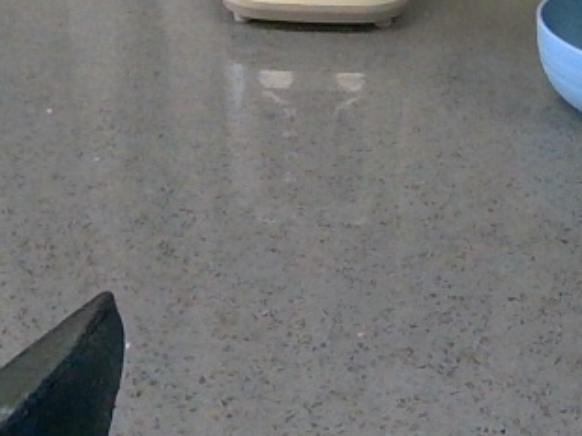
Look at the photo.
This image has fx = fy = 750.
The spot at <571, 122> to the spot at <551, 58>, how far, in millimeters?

45

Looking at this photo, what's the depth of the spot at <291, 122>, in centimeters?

45.3

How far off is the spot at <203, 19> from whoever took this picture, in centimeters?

58.4

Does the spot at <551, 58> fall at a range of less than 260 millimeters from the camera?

no

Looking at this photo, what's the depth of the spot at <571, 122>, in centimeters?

44.7

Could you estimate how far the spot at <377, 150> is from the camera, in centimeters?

42.6

